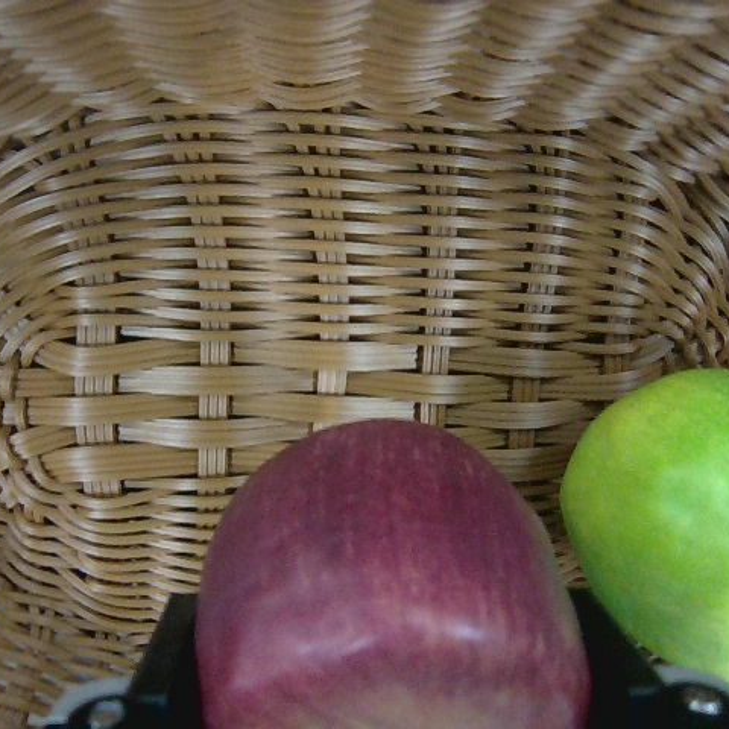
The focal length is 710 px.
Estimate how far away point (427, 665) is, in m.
0.11
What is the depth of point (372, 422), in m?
0.14
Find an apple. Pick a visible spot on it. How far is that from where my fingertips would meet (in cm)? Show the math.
Where the fingertips would meet: pixel (377, 621), depth ≈ 16.0 cm
Apple: pixel (385, 588), depth ≈ 11.1 cm
Ahead = object depth - fingertip depth = 11.1 - 16.0 = -4.9 cm
Right of the fingertips ≈ -0.3 cm
Down from the fingertips ≈ -2.3 cm
Total distance = sqrt(ahead^2 + right^2 + down^2) = sqrt((-4.9)^2 + (-0.3)^2 + (-2.3)^2) = 5.4 cm
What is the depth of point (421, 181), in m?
0.20
